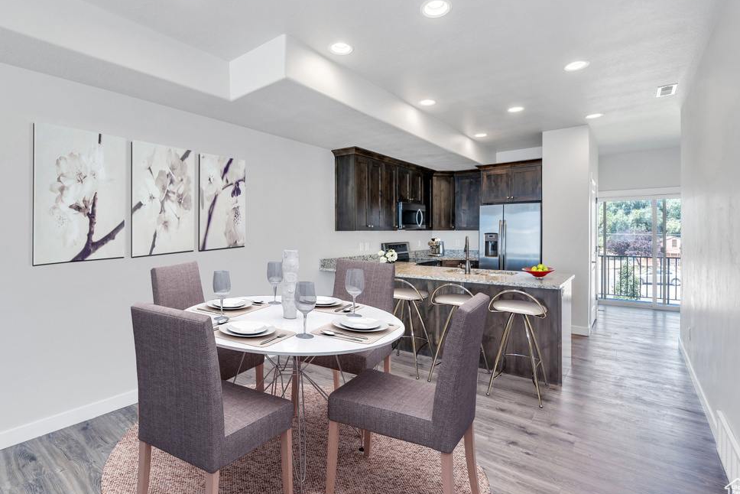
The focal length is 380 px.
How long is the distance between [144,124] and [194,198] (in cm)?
66

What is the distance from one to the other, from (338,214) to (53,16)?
312 cm

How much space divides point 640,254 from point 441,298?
192 inches

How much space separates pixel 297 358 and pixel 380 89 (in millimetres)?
2415

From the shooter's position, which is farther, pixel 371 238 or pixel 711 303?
pixel 371 238

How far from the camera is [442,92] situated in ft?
11.1

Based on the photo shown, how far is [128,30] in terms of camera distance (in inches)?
88.0

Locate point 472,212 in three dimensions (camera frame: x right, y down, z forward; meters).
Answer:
(1.69, -0.57, 6.17)

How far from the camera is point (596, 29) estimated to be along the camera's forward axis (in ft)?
7.79

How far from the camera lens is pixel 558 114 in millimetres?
4022

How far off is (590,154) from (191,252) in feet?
14.8

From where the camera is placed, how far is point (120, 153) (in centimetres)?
268

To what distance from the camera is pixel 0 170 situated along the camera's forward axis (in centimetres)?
218

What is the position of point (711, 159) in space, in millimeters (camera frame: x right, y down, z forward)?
(2154, -551, 2389)

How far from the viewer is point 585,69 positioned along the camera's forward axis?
295cm

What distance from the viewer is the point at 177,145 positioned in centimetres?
305

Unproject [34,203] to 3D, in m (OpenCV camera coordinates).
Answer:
(-2.07, -0.26, 2.29)

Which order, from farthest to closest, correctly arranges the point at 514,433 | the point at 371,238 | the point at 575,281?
the point at 371,238
the point at 575,281
the point at 514,433

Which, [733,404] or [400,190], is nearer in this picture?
[733,404]

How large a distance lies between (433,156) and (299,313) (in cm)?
341

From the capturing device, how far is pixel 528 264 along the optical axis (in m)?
4.95

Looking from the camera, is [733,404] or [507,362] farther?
[507,362]

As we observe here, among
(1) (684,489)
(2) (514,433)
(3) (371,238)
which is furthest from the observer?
(3) (371,238)
